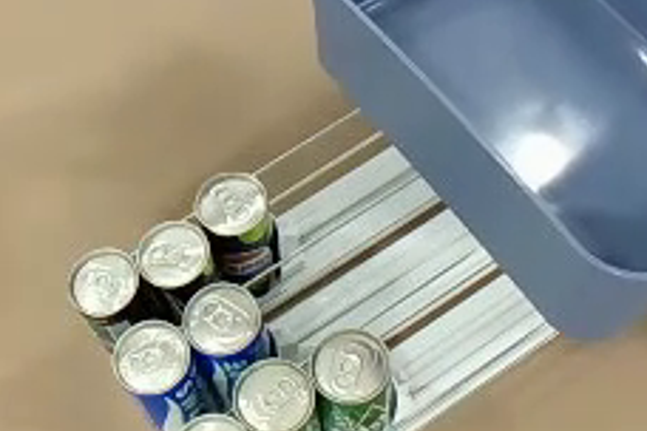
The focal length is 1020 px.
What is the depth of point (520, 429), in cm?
75.4
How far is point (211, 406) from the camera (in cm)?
72.9
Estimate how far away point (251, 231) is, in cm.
72.0
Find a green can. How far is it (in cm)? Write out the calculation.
Location: (353, 367)
Edge pixels: (318, 394), (391, 383)
Span in the image = √((391 − 318)² + (394 − 383)²) = 74 px
Actual span ≈ 4.7 cm
Distance = focal length × actual span ÷ span in the image = 1020 × 4.7 ÷ 74 = 64.8 cm
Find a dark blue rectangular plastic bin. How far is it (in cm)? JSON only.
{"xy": [566, 69], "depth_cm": 62.1}
